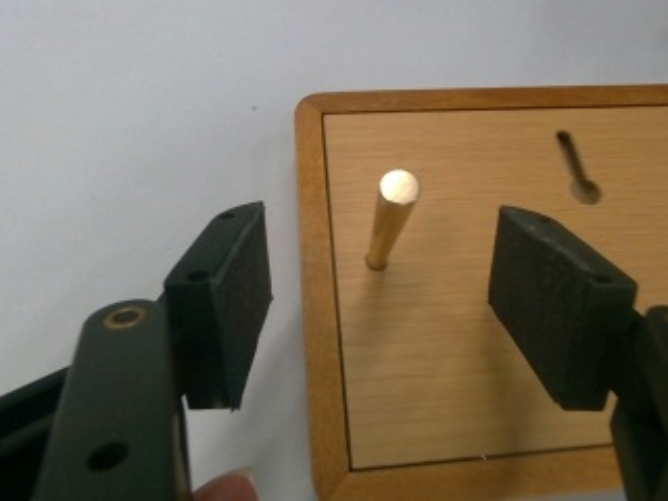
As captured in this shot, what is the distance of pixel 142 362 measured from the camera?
0.062 metres

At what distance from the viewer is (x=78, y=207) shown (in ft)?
0.494

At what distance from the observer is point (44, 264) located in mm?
142

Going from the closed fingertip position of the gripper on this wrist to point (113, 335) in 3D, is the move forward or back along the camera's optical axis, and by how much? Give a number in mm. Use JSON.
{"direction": "back", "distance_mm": 40}

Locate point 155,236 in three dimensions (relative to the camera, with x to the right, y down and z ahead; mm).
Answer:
(-57, -4, 147)

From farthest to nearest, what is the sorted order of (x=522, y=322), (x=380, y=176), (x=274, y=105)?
1. (x=274, y=105)
2. (x=380, y=176)
3. (x=522, y=322)

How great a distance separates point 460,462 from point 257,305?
0.186 feet

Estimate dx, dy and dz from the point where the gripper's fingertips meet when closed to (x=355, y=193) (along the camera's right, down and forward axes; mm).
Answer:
(-2, -12, 23)

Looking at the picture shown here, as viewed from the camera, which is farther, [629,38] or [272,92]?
[629,38]

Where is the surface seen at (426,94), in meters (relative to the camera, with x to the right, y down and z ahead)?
(0.031, -0.051, 0.147)

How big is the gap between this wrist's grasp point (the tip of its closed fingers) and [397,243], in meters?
0.018

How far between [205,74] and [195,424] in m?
0.129

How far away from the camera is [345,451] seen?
0.329 ft

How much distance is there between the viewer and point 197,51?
184 millimetres

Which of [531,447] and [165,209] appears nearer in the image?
[531,447]

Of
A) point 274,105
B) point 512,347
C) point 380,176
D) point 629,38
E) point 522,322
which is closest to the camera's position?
point 522,322

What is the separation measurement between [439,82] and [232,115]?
0.082 metres

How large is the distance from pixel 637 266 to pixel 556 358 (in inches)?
2.56

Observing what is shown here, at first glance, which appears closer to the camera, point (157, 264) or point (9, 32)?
point (157, 264)

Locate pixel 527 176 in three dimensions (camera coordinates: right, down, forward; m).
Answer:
(0.058, -0.022, 0.134)

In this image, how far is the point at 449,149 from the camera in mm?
138

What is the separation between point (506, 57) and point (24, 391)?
0.645ft

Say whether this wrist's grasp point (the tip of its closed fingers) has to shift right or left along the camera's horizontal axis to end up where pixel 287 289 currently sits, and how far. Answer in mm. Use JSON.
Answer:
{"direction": "left", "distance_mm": 23}

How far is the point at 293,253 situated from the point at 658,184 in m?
0.115

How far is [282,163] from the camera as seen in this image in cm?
16.0

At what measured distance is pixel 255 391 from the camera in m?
0.127

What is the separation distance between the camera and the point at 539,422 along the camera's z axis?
0.339 feet
